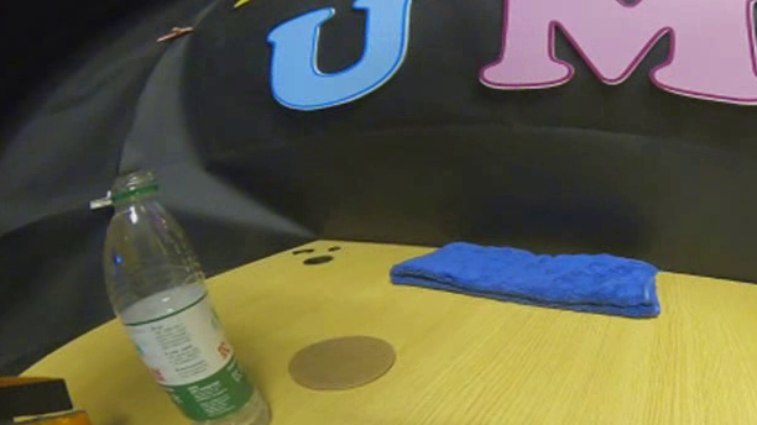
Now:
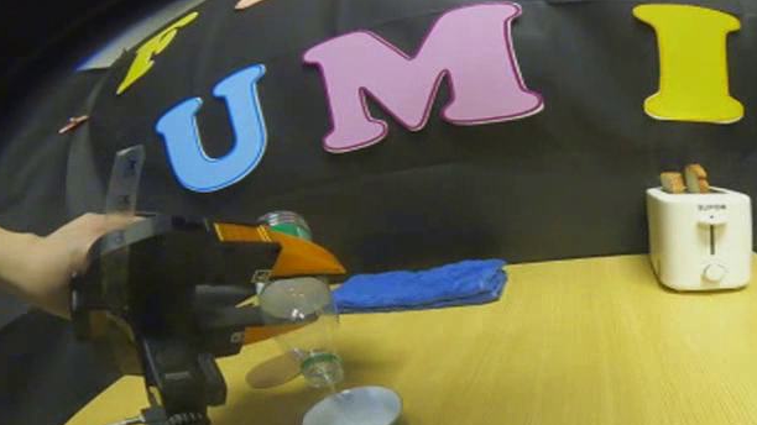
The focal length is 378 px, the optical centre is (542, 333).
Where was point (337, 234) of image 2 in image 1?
[454, 188]
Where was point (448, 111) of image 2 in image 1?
[658, 73]
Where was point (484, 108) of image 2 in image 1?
[704, 81]
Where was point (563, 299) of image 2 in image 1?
[749, 343]
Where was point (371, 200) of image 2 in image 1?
[515, 152]
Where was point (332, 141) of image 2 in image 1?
[493, 74]
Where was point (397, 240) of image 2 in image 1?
[533, 210]
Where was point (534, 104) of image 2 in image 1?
out of view
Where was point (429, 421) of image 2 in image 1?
out of view
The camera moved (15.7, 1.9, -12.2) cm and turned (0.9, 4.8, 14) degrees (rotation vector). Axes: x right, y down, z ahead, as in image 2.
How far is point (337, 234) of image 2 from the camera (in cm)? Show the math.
In image 1: (454, 188)
Lens distortion: too large to triangulate
Depth by eye ≈ 59.0 cm
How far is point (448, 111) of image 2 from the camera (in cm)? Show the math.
In image 1: (658, 73)
Lens distortion: too large to triangulate
Depth by eye ≈ 43.5 cm
